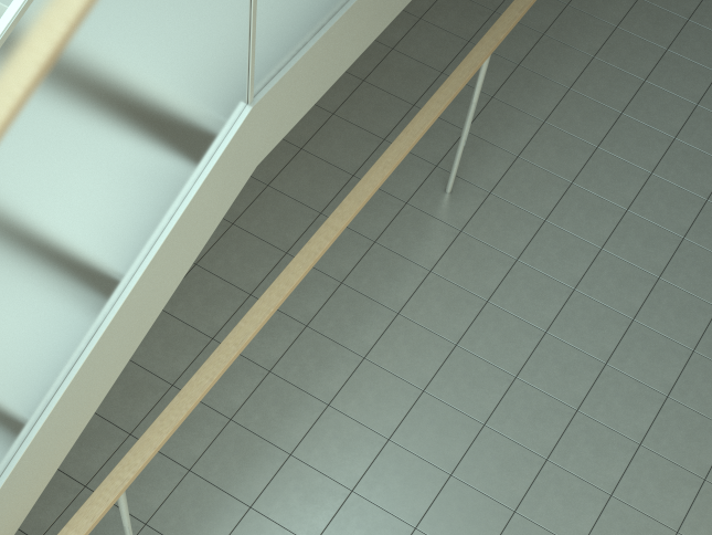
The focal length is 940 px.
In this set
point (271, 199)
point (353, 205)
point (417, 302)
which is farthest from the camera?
point (271, 199)

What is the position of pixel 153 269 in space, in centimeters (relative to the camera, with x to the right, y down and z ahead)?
(-59, 0, 286)

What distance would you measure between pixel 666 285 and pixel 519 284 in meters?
0.75

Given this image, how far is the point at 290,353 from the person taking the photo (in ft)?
14.8

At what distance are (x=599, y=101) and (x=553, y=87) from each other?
27cm

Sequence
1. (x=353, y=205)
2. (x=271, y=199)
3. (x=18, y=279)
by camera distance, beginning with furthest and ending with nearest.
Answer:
1. (x=271, y=199)
2. (x=353, y=205)
3. (x=18, y=279)

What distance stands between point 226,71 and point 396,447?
1982mm

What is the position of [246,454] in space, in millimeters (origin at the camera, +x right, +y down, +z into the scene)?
(-476, 793, 4104)

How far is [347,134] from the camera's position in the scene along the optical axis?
551 cm

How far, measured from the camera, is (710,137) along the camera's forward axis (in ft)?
19.1

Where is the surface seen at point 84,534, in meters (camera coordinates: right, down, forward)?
(-0.86, 0.81, 2.86)

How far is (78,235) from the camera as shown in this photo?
245cm

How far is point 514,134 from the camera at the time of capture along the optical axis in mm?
5664

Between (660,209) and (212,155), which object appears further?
(660,209)

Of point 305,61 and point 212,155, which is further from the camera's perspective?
point 305,61

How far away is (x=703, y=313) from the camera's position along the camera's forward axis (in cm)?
497

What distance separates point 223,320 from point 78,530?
72.2 inches

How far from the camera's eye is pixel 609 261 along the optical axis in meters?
5.13

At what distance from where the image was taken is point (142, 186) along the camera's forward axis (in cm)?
265

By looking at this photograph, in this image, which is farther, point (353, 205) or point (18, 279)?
point (353, 205)

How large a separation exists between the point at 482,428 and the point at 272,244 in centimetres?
143

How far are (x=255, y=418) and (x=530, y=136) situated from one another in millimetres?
2375

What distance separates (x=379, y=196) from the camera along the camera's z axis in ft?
17.2
